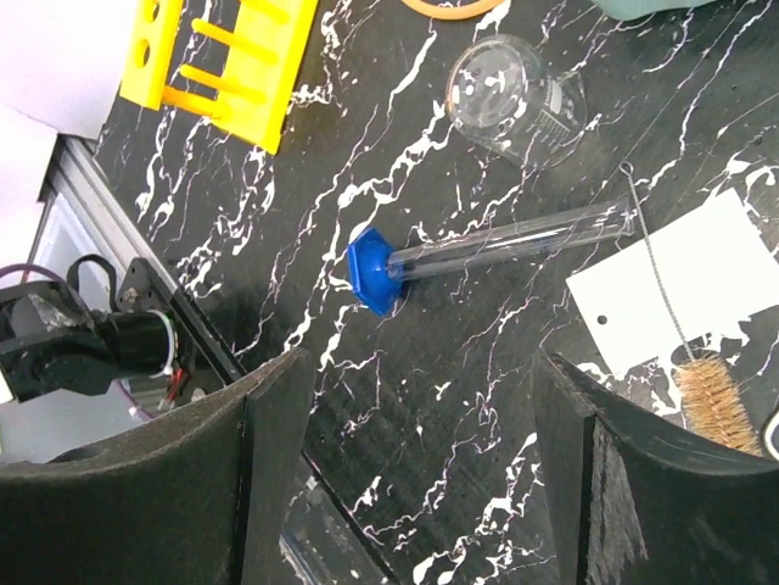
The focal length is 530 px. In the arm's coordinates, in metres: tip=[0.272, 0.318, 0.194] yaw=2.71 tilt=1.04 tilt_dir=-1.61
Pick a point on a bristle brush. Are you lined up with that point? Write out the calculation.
Bristle brush: at (715, 402)
Spot straight below the gripper: (597, 339)
Gap right in the image ≈ 0.060 m
Gap up in the image ≈ -0.030 m
Image right, in the arm's axes = (cos(yaw), sin(yaw)) = (cos(2.71), sin(2.71)) = (-0.908, 0.418)
Image up, in the arm's axes = (-sin(yaw), cos(yaw)) = (-0.418, -0.908)
Move = gap right · image right + gap up · image up = 0.060 · (-0.908, 0.418) + (-0.030) · (-0.418, -0.908) = (-0.042, 0.052) m
Target = tip + move = (0.272, 0.318) + (-0.042, 0.052) = (0.230, 0.370) m
Length of the move = √((-0.042)² + 0.052²) = 0.067 m
Lined up (within 0.02 m)? 0.067 ≥ 0.02, so no
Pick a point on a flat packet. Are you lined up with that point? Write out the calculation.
Flat packet: at (684, 287)
Spot straight below the gripper: (597, 339)
Gap right in the image ≈ 0.047 m
Gap up in the image ≈ 0.027 m
Image right, in the arm's axes = (cos(yaw), sin(yaw)) = (cos(2.71), sin(2.71)) = (-0.908, 0.418)
Image up, in the arm's axes = (-sin(yaw), cos(yaw)) = (-0.418, -0.908)
Move = gap right · image right + gap up · image up = 0.047 · (-0.908, 0.418) + 0.027 · (-0.418, -0.908) = (-0.054, -0.005) m
Target = tip + move = (0.272, 0.318) + (-0.054, -0.005) = (0.218, 0.313) m
Length of the move = √((-0.054)² + (-0.005)²) = 0.054 m
Lined up (within 0.02 m)? 0.054 ≥ 0.02, so no
